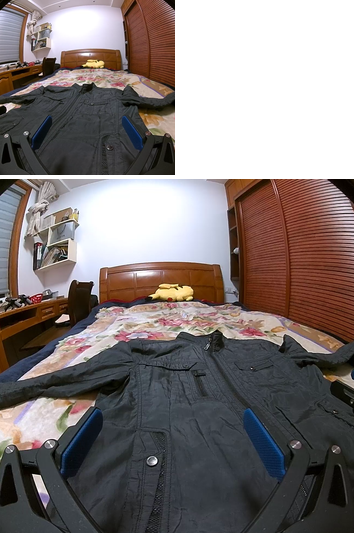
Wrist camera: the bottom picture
Between the floral blanket located at (149, 326) and the wooden headboard located at (161, 280), the one closer to the camera is the floral blanket.
The photo places the yellow plush toy located at (174, 292) at a depth of 153.6 centimeters.
The depth of the black zip-up jacket located at (204, 391) is 26.9 centimeters.
Depth comparison of the spot at pixel (272, 285) and the spot at pixel (216, 358): the farther is the spot at pixel (272, 285).
Looking through the camera, the spot at pixel (108, 322) is about 96.7 centimeters away.
